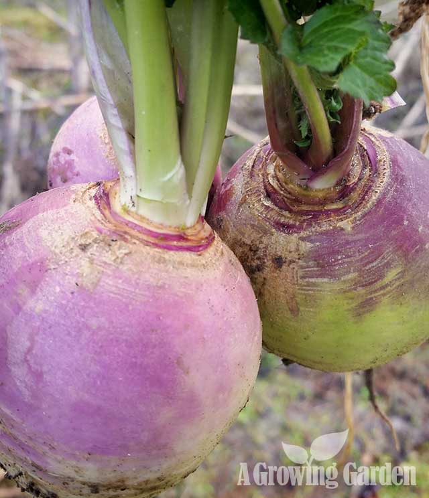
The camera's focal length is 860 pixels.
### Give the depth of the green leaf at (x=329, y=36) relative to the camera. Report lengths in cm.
30.6 centimeters

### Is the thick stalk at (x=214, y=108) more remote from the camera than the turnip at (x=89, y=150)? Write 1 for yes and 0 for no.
0

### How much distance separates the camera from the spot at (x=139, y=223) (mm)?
342 millimeters

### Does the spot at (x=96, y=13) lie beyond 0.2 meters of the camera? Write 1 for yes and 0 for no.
1

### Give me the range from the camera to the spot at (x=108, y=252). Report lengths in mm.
332 millimeters

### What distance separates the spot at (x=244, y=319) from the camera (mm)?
343 millimeters

